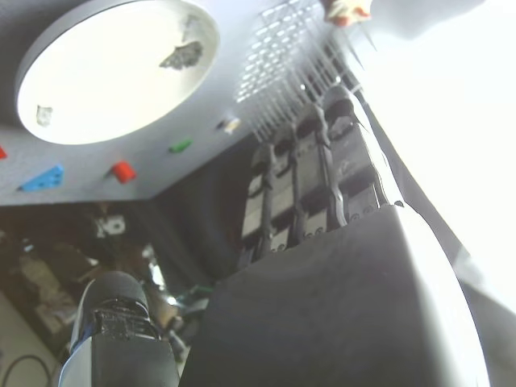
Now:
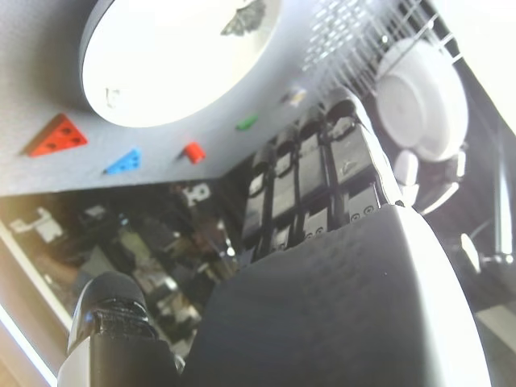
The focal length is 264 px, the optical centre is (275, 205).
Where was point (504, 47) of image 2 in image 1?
[395, 100]
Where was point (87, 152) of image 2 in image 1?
[3, 167]
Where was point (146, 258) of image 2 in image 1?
[53, 291]
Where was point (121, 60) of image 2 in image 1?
[56, 80]
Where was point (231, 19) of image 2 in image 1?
[170, 55]
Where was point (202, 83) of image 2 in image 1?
[138, 107]
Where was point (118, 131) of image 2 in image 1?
[43, 146]
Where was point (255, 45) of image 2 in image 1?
[193, 78]
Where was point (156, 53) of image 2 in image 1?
[94, 76]
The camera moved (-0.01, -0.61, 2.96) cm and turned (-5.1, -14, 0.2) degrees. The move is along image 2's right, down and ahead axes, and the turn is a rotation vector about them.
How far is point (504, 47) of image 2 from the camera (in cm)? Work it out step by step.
Match in image 1: (395, 100)
Lens distortion: too large to triangulate
Depth ≈ 37.8 cm
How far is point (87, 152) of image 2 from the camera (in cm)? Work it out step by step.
Match in image 1: (3, 167)
Lens distortion: too large to triangulate
Depth ≈ 30.1 cm
